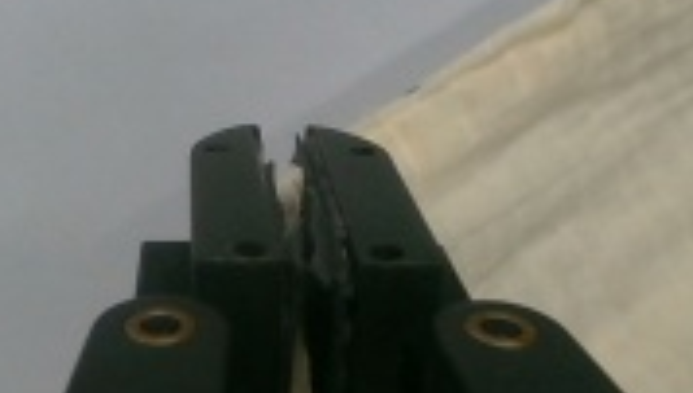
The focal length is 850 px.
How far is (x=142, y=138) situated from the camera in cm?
15.7

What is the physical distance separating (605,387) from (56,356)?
0.093m

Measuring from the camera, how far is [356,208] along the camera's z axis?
9.4 centimetres

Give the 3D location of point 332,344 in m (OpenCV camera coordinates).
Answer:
(-0.002, 0.016, 0.089)

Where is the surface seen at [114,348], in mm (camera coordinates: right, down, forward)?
(-20, 13, 72)

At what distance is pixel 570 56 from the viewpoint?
172 mm

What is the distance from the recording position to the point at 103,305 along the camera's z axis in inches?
5.47

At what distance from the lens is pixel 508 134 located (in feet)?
0.536

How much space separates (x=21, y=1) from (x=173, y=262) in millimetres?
102

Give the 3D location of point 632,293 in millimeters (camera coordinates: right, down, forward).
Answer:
(45, 16, 143)

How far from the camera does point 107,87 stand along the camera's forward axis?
0.162 m

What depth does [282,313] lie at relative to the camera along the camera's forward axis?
85 millimetres

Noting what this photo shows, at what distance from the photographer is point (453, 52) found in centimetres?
17.6

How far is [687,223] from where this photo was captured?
0.507ft

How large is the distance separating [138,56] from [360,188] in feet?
0.277
